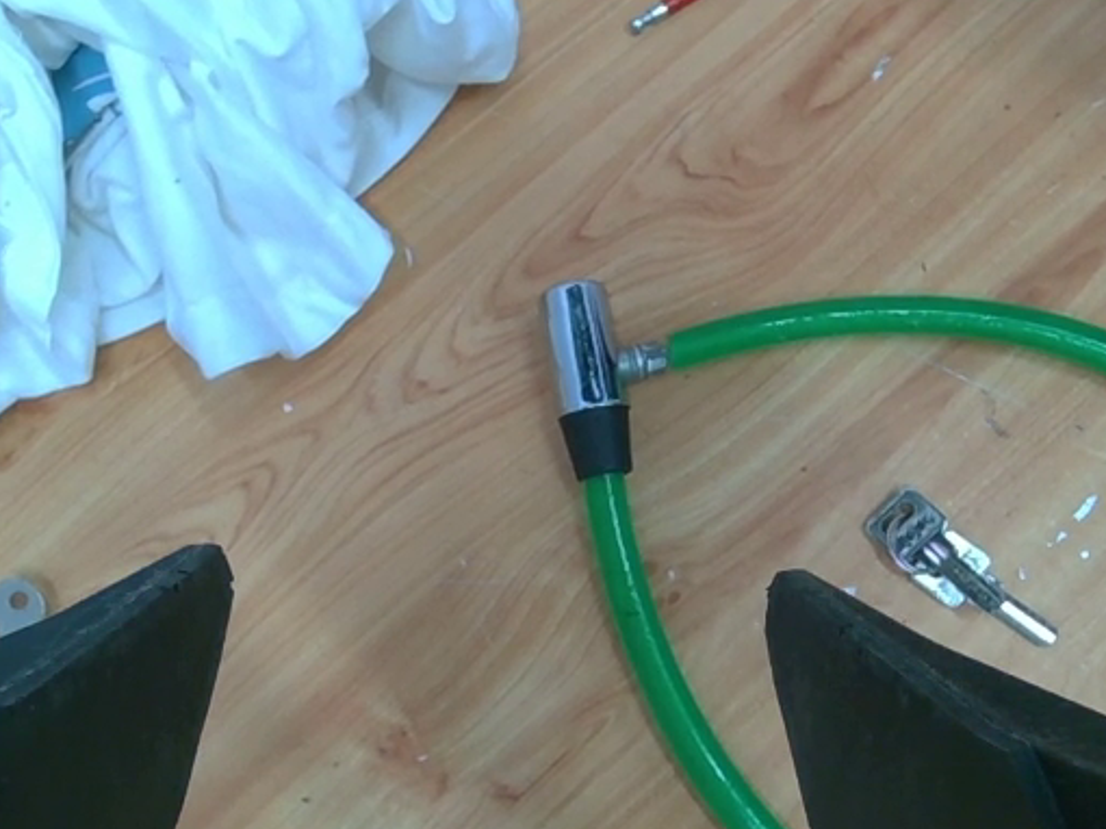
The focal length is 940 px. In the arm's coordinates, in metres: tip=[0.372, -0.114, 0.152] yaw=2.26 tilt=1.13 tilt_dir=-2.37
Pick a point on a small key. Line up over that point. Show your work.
Small key: at (927, 550)
Where the gripper would land: (582, 640)
Error right in the image ≈ 0.098 m
Error up in the image ≈ 0.025 m
Image right, in the arm's axes = (cos(yaw), sin(yaw)) = (cos(2.26), sin(2.26)) = (-0.636, 0.772)
Image up, in the arm's axes = (-sin(yaw), cos(yaw)) = (-0.772, -0.636)
Move = error right × image right + error up × image up = 0.098 × (-0.636, 0.772) + 0.025 × (-0.772, -0.636) = (-0.082, 0.060) m
New position = tip + move = (0.372, -0.114) + (-0.082, 0.060) = (0.290, -0.054) m
Distance to move = √((-0.082)² + 0.060²) = 0.102 m
Lined up already (within 0.02 m)? 0.102 ≥ 0.02, so no
